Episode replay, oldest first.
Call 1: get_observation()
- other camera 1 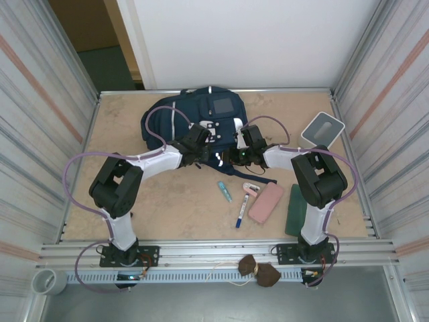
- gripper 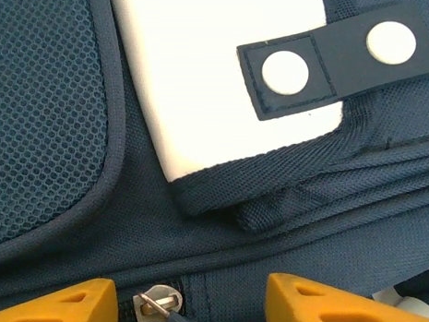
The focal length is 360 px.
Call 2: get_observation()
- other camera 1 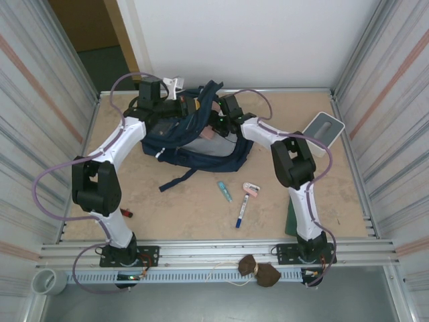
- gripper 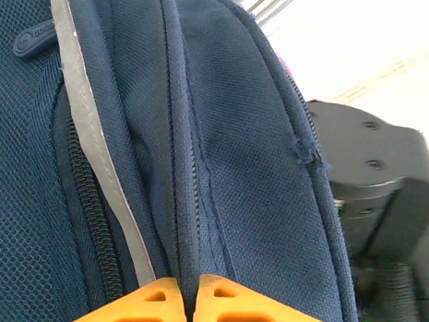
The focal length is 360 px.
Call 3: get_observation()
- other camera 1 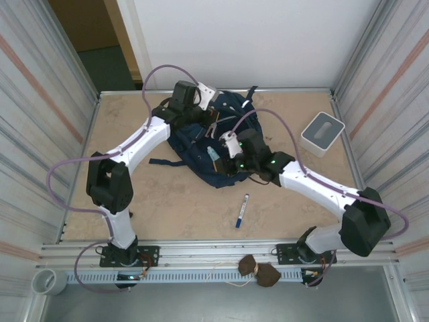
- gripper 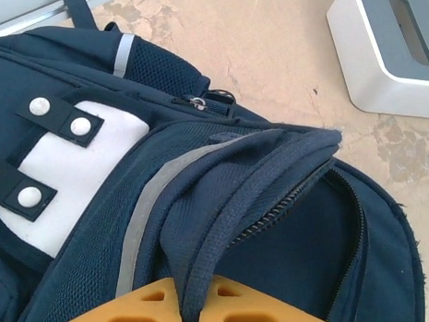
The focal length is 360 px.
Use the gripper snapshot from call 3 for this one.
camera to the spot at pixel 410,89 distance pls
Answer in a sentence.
The z-distance from the camera to the spot at pixel 410,89 is 40.9 cm.
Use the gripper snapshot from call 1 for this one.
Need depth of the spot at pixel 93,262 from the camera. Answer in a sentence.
From the lens, the spot at pixel 93,262 is about 9.7 cm away.
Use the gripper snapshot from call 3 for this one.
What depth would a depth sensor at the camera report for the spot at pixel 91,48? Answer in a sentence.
The picture puts the spot at pixel 91,48 at a depth of 30.5 cm.
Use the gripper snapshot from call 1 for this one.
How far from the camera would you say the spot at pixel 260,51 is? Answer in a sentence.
The spot at pixel 260,51 is at a depth of 10.2 cm.
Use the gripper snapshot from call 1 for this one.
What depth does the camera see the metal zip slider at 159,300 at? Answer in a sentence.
Seen from the camera, the metal zip slider at 159,300 lies at a depth of 10.0 cm.
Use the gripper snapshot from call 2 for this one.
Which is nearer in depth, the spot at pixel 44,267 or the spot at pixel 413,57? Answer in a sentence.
Of the spot at pixel 44,267 and the spot at pixel 413,57, the camera is closer to the spot at pixel 44,267.
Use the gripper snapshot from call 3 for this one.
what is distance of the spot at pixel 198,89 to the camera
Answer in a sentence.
The scene depth at the spot at pixel 198,89 is 31.4 cm.
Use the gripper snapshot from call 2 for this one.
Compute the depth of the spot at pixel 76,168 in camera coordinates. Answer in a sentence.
The spot at pixel 76,168 sits 11.4 cm from the camera.
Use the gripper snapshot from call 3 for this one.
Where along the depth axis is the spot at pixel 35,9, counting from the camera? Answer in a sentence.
The z-distance from the camera to the spot at pixel 35,9 is 43.6 cm.
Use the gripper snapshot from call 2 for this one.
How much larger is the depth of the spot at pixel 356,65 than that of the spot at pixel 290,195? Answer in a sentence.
Subtracting the depth of the spot at pixel 290,195 from that of the spot at pixel 356,65 gives 56.0 cm.
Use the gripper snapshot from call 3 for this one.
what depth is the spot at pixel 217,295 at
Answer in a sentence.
From where the picture was taken, the spot at pixel 217,295 is about 7.9 cm away.
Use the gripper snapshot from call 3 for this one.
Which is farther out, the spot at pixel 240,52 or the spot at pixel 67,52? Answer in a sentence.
Between the spot at pixel 240,52 and the spot at pixel 67,52, the greater distance from the camera belongs to the spot at pixel 240,52.
